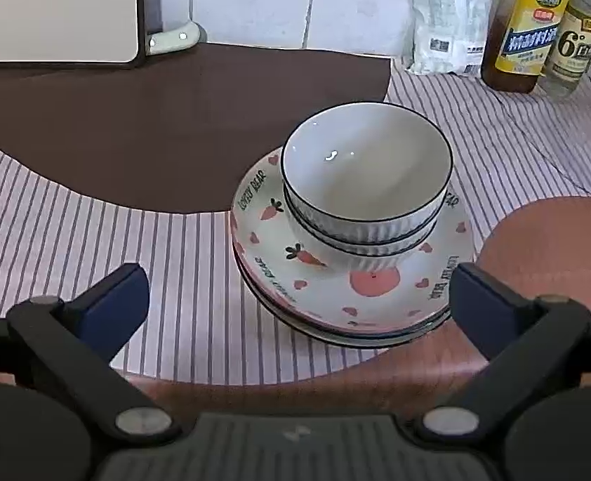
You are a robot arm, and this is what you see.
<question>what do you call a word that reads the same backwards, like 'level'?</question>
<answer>It's called a palindrome.</answer>
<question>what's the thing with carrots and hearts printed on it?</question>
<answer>It's a plate, the top one in a stack.</answer>
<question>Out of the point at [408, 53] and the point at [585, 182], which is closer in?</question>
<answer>The point at [585, 182], I think.</answer>
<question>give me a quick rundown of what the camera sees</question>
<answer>A stack of bowls sits on top of some decorated plates, on a surface with striped and brown coverings. Bottles and a white packet stand at the back near a tiled wall. The dark jaws of the gripper show along the bottom edge.</answer>
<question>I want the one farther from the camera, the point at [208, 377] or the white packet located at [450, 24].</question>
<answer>The white packet located at [450, 24] is further away.</answer>
